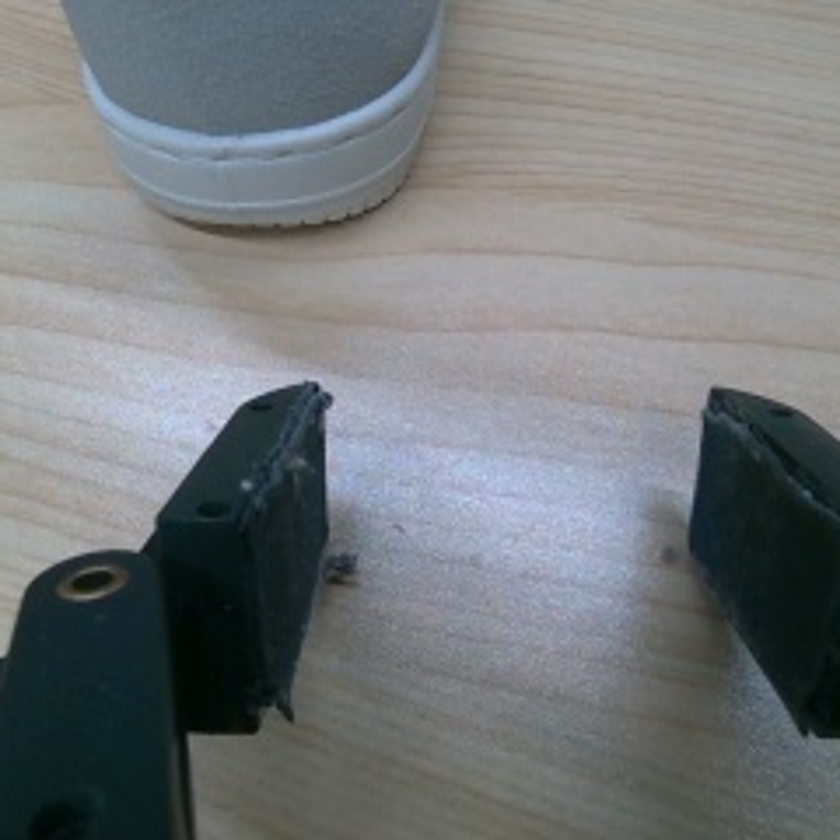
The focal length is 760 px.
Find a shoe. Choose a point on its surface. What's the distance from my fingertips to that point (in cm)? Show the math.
Where the fingertips would meet: pixel (510, 463), depth ≈ 11.2 cm
Shoe: pixel (257, 96), depth ≈ 11.0 cm
Forward = object depth - fingertip depth = 11.0 - 11.2 = -0.2 cm
Right of the fingertips ≈ -3.7 cm
Down from the fingertips ≈ -5.3 cm
Total distance = √(forward² + right² + down²) = √((-0.2)² + (-3.7)² + (-5.3)²) = 6.5 cm
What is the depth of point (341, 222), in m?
0.136
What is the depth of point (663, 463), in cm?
11.3
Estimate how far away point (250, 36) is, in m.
0.103
